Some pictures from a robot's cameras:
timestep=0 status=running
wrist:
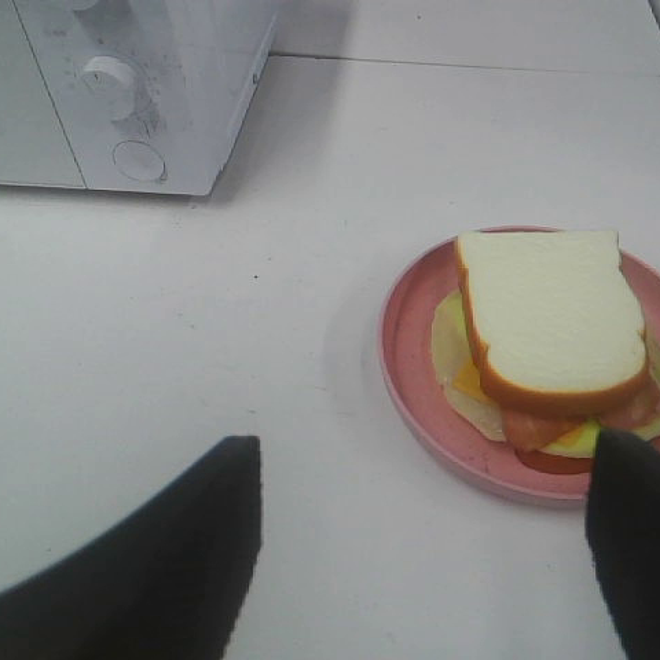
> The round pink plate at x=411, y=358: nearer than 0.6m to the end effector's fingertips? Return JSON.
{"result": true}
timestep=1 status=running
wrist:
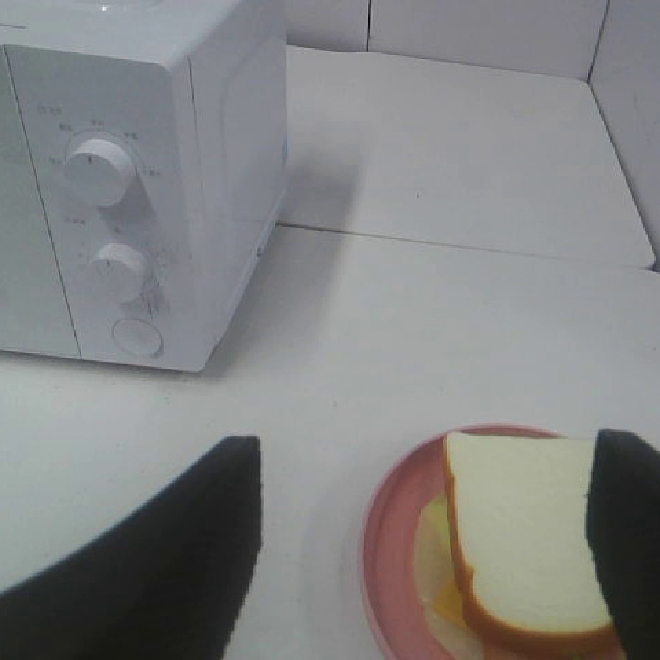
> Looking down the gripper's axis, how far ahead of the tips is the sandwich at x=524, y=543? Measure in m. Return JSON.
{"result_m": 0.208}
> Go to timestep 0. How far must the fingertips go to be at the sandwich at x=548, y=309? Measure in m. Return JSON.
{"result_m": 0.286}
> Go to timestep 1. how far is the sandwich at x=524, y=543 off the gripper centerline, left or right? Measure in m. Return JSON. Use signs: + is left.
{"left_m": -0.060}
